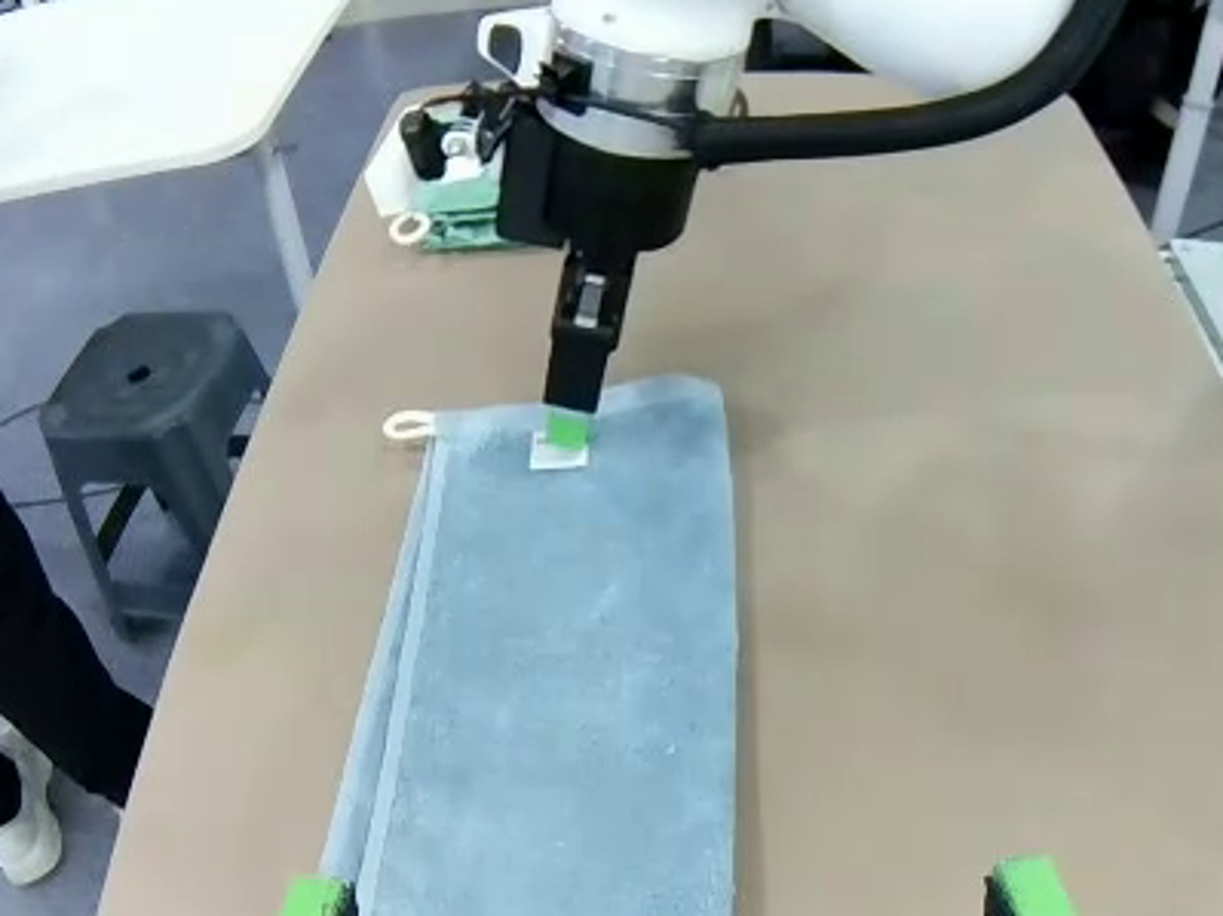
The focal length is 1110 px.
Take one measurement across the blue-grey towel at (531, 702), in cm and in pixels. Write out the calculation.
Actual size ≈ 17.1 cm
Opposite edges: (367, 698), (735, 708)
Size in pixels = sqrt((735 - 367)^2 + (708 - 698)^2) = 368 px
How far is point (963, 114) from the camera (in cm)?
40.4
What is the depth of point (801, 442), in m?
0.61
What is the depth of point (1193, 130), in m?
1.83
